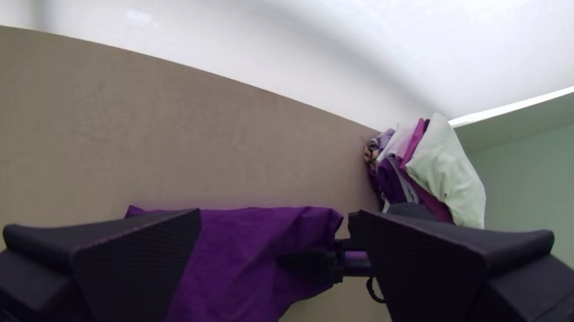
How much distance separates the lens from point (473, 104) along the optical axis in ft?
2.669

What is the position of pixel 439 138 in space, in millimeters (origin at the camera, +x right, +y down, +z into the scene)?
(342, -48, 521)

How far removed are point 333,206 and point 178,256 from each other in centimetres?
48.4

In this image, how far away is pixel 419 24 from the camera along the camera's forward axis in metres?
0.422

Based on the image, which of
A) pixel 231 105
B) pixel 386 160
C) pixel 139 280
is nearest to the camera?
pixel 139 280

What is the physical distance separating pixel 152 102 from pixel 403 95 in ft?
2.239

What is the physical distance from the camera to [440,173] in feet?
1.663

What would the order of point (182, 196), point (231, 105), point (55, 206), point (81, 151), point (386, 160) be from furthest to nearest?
point (386, 160), point (231, 105), point (182, 196), point (81, 151), point (55, 206)

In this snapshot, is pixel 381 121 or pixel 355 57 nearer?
pixel 355 57

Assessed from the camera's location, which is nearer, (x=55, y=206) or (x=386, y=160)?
(x=55, y=206)

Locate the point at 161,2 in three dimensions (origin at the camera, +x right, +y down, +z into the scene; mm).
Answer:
(-191, -242, 318)

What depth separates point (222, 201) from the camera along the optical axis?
38.3 centimetres

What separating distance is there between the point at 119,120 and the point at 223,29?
0.232 m

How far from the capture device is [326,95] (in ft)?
2.036

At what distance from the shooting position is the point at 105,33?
1.036 ft

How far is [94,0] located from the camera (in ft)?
0.862

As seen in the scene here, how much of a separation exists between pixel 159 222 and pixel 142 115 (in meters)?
0.309

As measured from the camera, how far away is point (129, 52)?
1.042 feet

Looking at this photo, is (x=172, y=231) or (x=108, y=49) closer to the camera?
(x=172, y=231)

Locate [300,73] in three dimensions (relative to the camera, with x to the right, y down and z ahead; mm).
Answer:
(30, -187, 541)

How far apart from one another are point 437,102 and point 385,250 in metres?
0.899

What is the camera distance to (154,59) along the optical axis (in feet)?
1.129

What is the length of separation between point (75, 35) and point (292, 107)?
431 mm
